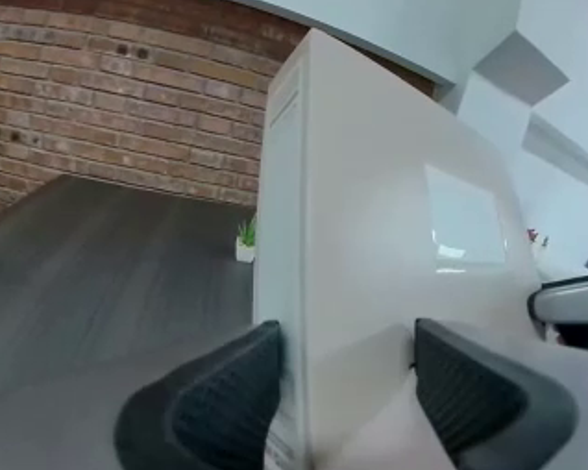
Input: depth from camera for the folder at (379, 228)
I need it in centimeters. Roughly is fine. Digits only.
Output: 11
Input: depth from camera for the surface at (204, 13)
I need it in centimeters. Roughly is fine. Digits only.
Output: 71
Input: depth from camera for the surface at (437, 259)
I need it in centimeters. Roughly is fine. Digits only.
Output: 11
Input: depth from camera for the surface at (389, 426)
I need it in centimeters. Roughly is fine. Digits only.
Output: 9
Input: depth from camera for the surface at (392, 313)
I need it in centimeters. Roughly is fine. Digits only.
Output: 10
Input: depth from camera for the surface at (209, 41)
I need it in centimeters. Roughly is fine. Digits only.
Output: 76
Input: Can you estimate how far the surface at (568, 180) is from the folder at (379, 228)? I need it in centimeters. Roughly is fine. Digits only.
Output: 214
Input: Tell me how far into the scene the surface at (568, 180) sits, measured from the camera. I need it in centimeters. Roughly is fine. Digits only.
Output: 129
